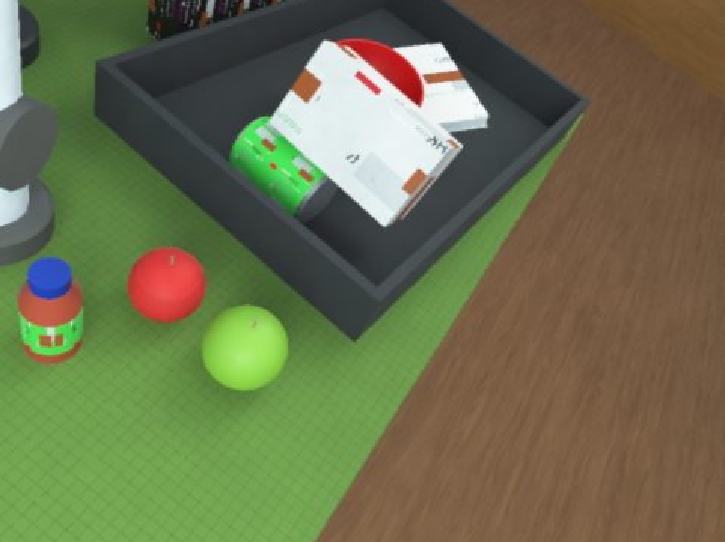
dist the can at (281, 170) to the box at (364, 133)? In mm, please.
It's about 101 millimetres.
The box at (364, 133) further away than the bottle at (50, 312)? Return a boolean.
true
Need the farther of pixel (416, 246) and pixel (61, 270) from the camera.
I'd go with pixel (416, 246).
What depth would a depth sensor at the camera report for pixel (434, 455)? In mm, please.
About 1568 millimetres from the camera.
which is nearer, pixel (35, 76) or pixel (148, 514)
Pixel (148, 514), by the look of it.
